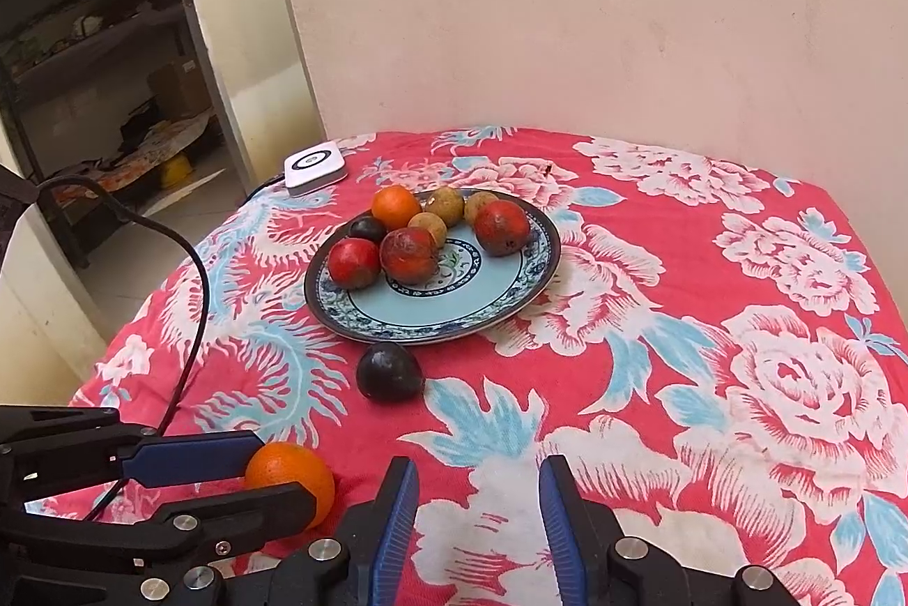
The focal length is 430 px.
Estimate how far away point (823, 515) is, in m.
0.125
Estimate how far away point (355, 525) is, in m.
0.090
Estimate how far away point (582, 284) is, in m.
0.228
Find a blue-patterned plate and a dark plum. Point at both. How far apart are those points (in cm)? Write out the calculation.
Blue-patterned plate: at (516, 286), depth ≈ 22.5 cm
Dark plum: at (390, 372), depth ≈ 17.3 cm
Difference in the image plane ≈ 7.1 cm
Depth difference = 22.5 - 17.3 = 5.2 cm
Straight-line distance = √(difference in the image plane² + depth difference²) = √(7.1² + 5.2²) = 8.8 cm
